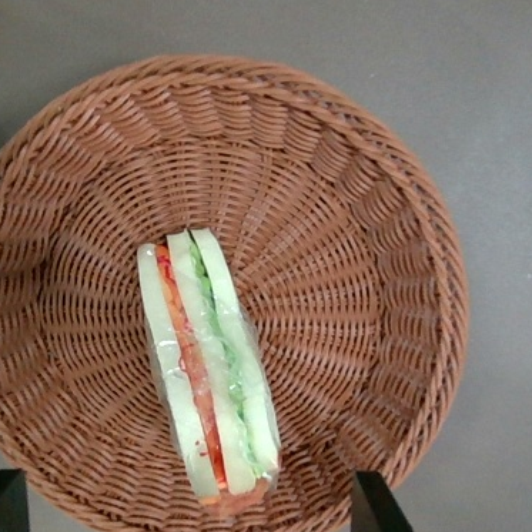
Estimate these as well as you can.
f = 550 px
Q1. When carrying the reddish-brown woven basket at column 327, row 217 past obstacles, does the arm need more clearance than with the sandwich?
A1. yes

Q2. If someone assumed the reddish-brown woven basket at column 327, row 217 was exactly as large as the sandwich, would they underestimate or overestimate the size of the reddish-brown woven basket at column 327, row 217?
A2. underestimate

